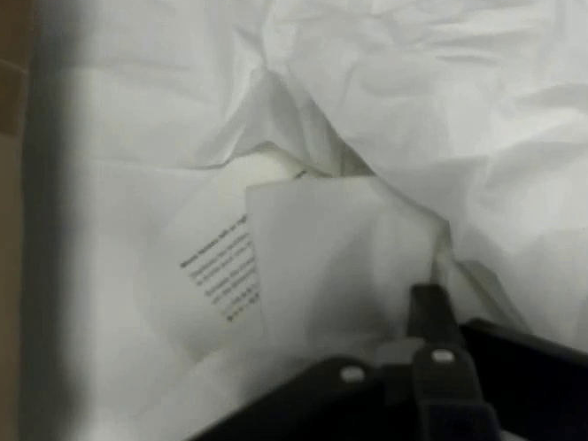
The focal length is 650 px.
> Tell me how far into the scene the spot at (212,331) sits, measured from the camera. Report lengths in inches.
8.0 inches.
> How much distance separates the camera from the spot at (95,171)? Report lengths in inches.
8.4 inches.
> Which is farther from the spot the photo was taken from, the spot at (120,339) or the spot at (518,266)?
The spot at (120,339).
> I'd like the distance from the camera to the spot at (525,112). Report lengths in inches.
7.0 inches.
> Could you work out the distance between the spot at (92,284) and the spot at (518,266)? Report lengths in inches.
5.0 inches.
